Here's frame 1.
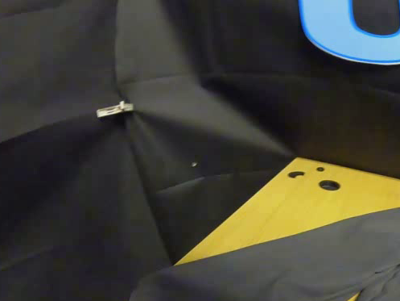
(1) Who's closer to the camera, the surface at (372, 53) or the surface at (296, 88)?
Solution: the surface at (372, 53)
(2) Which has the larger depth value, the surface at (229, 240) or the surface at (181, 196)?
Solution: the surface at (181, 196)
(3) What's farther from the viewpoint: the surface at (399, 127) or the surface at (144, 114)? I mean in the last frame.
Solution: the surface at (144, 114)
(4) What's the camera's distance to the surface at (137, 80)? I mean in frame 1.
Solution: 0.70 m
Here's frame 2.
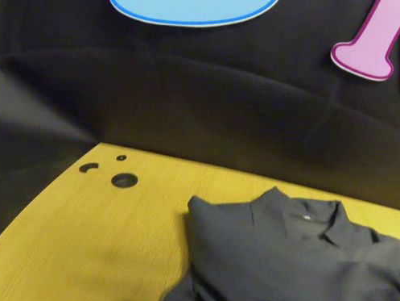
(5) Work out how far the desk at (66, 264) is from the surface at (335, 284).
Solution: 0.39 m
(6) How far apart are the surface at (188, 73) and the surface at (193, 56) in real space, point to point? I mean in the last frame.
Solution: 0.04 m
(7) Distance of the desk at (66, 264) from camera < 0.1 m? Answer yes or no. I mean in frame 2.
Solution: no
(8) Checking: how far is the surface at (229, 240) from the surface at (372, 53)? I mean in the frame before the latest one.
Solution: 0.53 m
